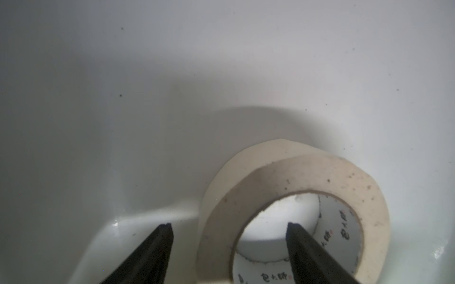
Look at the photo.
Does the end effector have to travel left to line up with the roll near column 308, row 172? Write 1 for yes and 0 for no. 0
